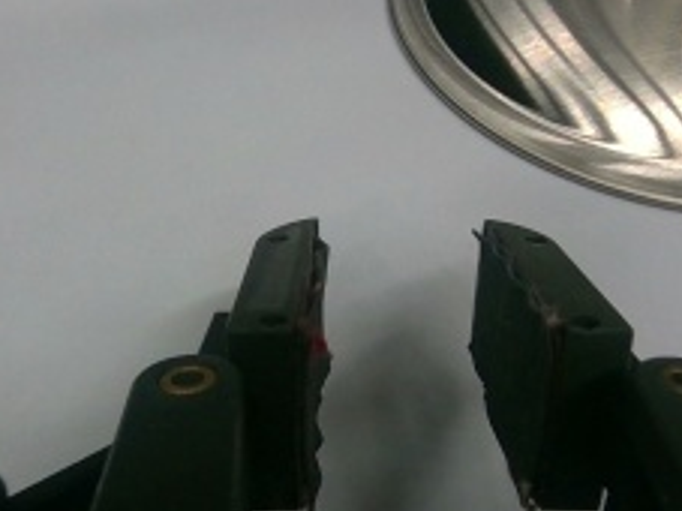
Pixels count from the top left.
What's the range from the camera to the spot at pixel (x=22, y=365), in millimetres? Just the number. 117
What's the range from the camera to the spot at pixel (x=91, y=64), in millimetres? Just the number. 163
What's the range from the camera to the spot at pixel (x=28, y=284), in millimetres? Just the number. 127
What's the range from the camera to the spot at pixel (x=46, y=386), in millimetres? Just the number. 115
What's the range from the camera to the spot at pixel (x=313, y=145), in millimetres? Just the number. 146
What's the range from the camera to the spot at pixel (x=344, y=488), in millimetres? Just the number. 104
